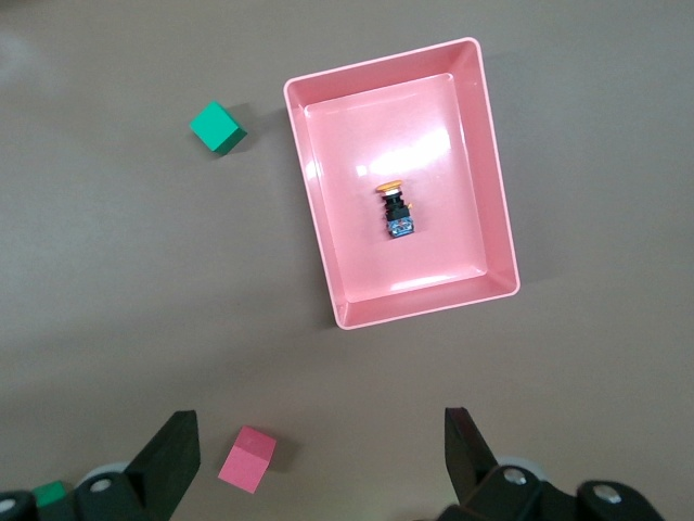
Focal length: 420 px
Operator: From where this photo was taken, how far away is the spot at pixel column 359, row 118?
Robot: Roughly 606 millimetres
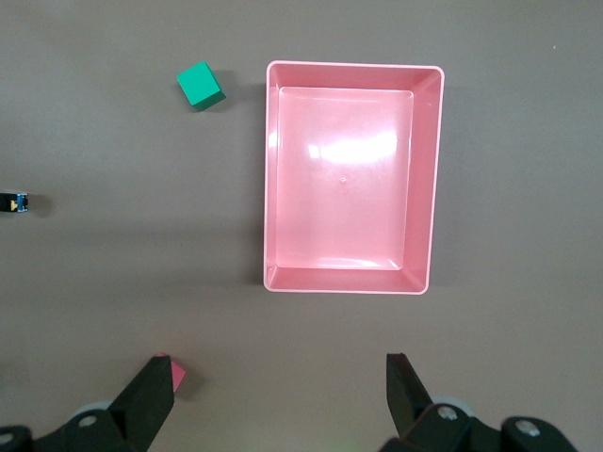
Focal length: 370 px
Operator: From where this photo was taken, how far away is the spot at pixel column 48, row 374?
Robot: Roughly 656 millimetres
